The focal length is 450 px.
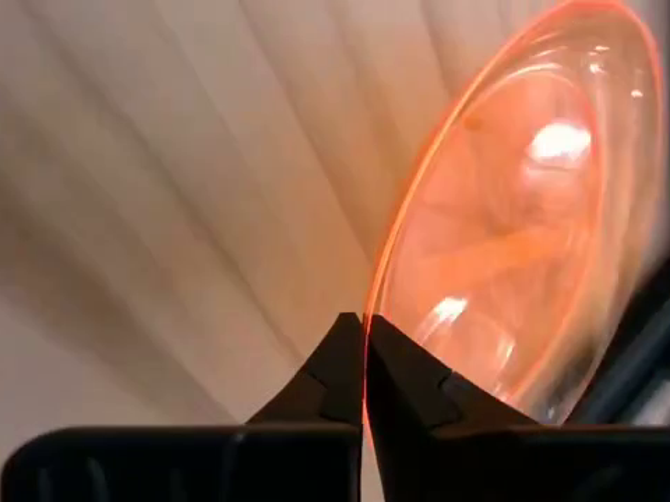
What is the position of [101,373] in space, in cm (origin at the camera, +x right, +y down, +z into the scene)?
(-6.1, 3.2, 11.6)

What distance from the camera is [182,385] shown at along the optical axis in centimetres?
13.0

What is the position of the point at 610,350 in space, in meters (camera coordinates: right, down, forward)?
(0.165, 0.060, 0.272)

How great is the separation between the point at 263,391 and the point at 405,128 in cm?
9.8

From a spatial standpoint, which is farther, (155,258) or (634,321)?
(634,321)

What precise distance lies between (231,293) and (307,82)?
0.210 feet

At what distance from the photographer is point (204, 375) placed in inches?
5.25

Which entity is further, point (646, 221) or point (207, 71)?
point (646, 221)

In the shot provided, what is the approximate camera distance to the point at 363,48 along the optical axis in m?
0.13

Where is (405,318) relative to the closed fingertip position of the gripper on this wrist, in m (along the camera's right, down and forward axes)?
(0.018, 0.006, 0.057)

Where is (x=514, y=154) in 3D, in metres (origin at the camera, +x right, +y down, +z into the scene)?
(0.071, -0.039, 0.181)

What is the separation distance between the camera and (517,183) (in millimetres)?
185

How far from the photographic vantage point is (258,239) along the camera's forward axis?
0.430 ft

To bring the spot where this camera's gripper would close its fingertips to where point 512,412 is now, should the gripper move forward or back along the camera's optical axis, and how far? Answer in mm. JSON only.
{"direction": "back", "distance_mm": 45}

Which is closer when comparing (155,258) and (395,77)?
(155,258)

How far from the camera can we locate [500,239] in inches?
7.34

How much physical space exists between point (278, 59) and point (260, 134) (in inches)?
0.80

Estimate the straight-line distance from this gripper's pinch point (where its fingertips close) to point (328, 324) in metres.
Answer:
0.05

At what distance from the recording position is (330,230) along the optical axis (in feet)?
0.47

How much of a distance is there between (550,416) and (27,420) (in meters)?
0.23

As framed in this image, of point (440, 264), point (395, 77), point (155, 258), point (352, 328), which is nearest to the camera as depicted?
point (352, 328)

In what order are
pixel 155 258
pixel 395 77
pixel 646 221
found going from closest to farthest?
pixel 155 258 < pixel 395 77 < pixel 646 221

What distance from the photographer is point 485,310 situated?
0.19m

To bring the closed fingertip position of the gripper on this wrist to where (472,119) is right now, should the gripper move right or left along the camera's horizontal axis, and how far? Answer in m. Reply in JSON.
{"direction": "right", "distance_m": 0.042}

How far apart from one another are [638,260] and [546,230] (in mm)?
109

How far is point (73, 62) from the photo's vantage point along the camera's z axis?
9.5 centimetres

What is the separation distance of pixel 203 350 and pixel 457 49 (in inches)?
5.03
